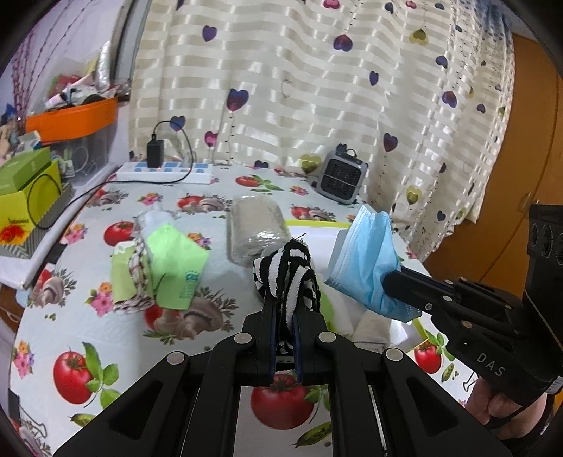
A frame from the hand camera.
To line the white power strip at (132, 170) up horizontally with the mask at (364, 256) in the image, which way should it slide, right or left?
right
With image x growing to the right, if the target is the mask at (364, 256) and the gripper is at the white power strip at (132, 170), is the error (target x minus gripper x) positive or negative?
positive
